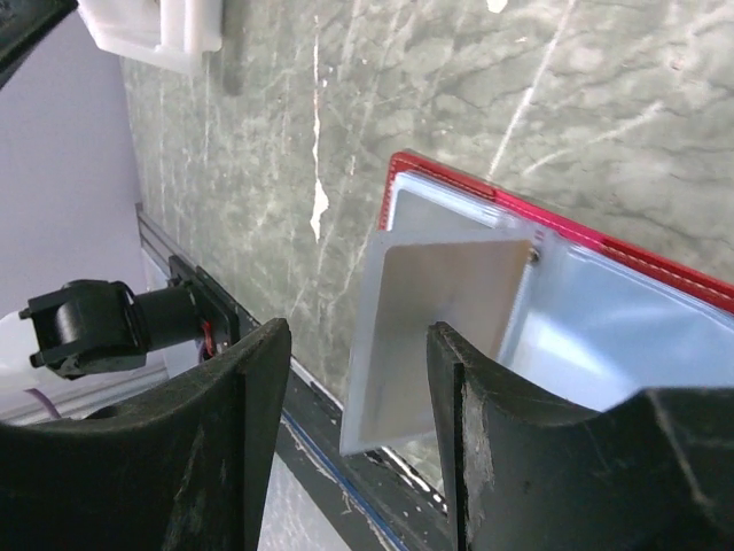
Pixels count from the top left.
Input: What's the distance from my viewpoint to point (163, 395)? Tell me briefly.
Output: The z-distance from the camera to point (163, 395) is 3.3 inches.
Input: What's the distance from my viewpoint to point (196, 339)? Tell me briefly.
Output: The z-distance from the camera to point (196, 339) is 19.4 inches.
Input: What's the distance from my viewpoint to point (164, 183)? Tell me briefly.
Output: The z-distance from the camera to point (164, 183) is 21.6 inches.
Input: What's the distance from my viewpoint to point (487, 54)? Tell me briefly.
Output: The z-distance from the camera to point (487, 54) is 6.2 inches.
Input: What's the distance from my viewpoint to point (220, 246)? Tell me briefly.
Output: The z-distance from the camera to point (220, 246) is 16.9 inches.
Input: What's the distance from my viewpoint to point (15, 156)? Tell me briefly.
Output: The z-distance from the camera to point (15, 156) is 23.1 inches.
